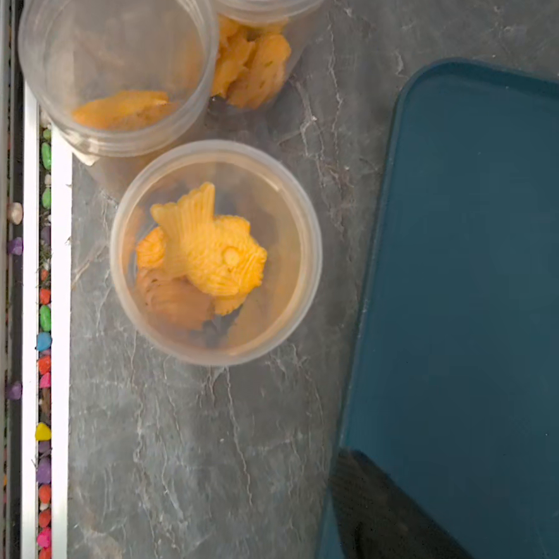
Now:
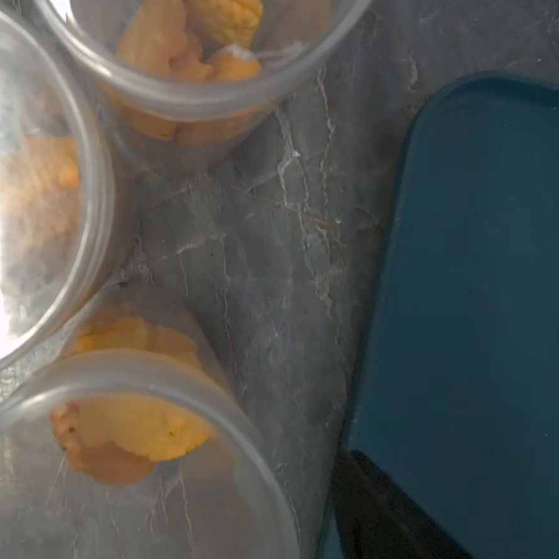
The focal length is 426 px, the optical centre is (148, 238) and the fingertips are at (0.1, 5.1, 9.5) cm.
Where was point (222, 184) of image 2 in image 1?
[259, 138]
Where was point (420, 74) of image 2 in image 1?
[404, 64]
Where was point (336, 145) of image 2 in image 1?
[344, 112]
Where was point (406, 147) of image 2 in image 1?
[395, 111]
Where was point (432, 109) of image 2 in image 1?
[414, 83]
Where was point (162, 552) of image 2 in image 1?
[209, 425]
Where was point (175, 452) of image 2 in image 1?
[230, 293]
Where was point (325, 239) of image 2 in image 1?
[337, 181]
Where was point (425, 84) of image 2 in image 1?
[409, 69]
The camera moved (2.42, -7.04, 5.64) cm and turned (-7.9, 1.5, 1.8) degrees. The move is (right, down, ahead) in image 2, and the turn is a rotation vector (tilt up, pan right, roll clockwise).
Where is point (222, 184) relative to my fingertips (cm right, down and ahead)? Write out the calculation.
Same point in image 1: (259, 138)
Lens distortion: small
Corrected for the turn = (259, 138) rotated by (7.9, -1.5, -1.8) degrees = (247, 71)
Shift in y = 71 - 184 = -113 px
Pixels from centre = 71 - 238 = -167 px
Depth = (focal length * move down - pixels from centre * move ahead) / shift = (426 * (-7.04) - (-167) * 5.64) / (-113) = (-2999.04 - (-941.88)) / (-113) = -2057.16 / (-113) = 18.2 cm
Right of the camera = (x - centre x) * depth / focal length = (222 - 148) * 18.2 / 426 = 3.2 cm
Down from the camera = (y - centre y) * depth / focal length = (184 - 238) * 18.2 / 426 = -2.3 cm
From the fingertips = (right, down, depth) - fingertips = (3.2, -2.3, 18.2) - (0.1, 5.1, 9.5) = (3.1, -7.4, 8.7) cm
Would the fingertips close on that exact spot? no
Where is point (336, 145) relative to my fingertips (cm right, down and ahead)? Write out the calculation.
Same point in image 1: (344, 112)
Lens distortion: small
Corrected for the turn = (344, 112) rotated by (7.9, -1.5, -1.8) degrees = (336, 41)
Shift in y = 41 - 145 = -104 px
Pixels from centre = 41 - 238 = -197 px
Depth = (focal length * move down - pixels from centre * move ahead) / shift = (426 * (-7.04) - (-197) * 5.64) / (-104) = (-2999.04 - (-1111.08)) / (-104) = -1887.96 / (-104) = 18.2 cm
Right of the camera ≈ 8.0 cm
Down from the camera ≈ -3.7 cm
From the fingertips = (right, down, depth) - fingertips = (8.0, -3.7, 18.2) - (0.1, 5.1, 9.5) = (7.9, -8.8, 8.7) cm
Would the fingertips close on that exact spot? no
